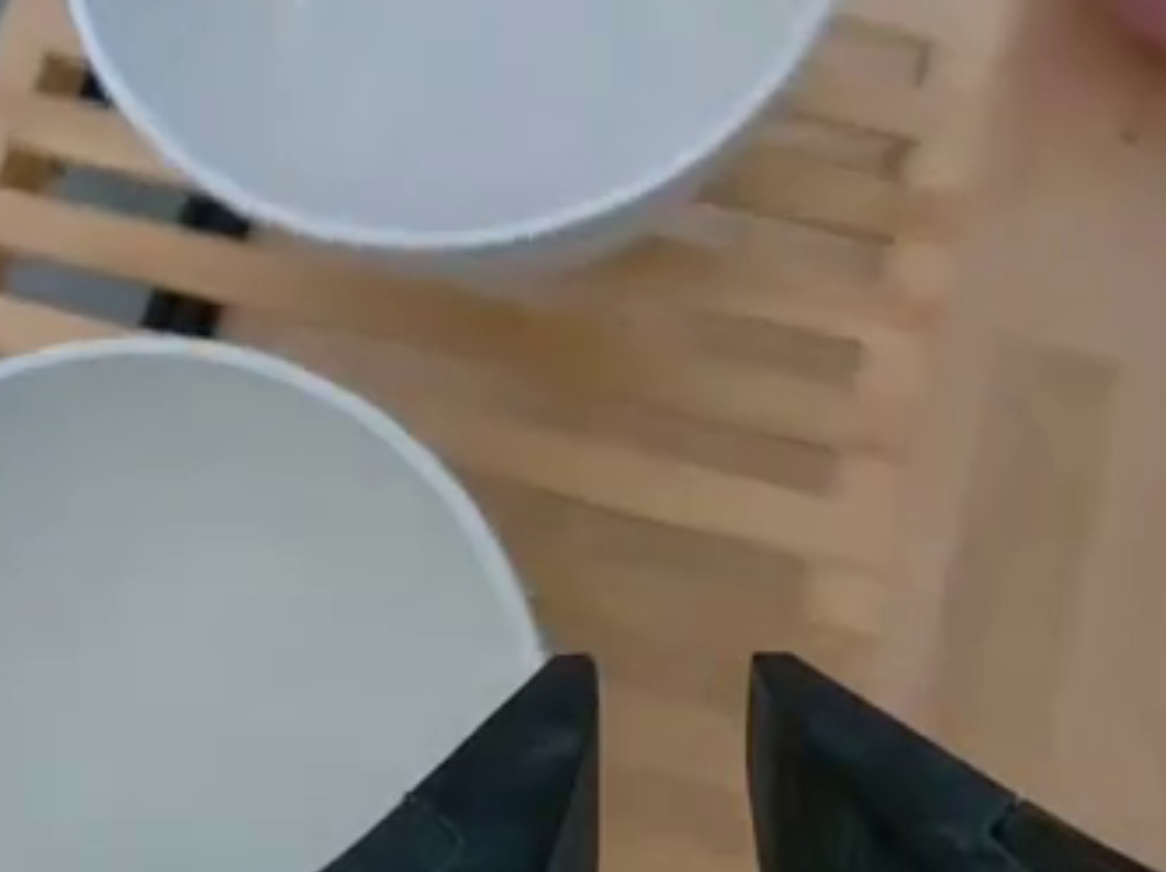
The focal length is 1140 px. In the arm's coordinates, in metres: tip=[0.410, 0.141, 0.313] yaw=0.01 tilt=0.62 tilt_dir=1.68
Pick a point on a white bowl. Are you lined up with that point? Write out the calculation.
White bowl: pixel (96, 656)
Where the gripper would land if lowered straight down: (691, 768)
Error right in the picture ≈ -0.108 m
Error up in the picture ≈ 0.018 m
Picture right, in the arm's axes = (cos(yaw), sin(yaw)) = (cos(0.01), sin(0.01)) = (1.000, 0.010)
Picture up, in the arm's axes = (-sin(yaw), cos(yaw)) = (-0.010, 1.000)
Move = error right × picture right + error up × picture up = -0.108 × (1.000, 0.010) + 0.018 × (-0.010, 1.000) = (-0.108, 0.017) m
Target = tip + move = (0.410, 0.141) + (-0.108, 0.017) = (0.302, 0.158) m
Distance to move = √((-0.108)² + 0.017²) = 0.109 m
Lined up (within 0.02 m)? 0.109 ≥ 0.02, so no
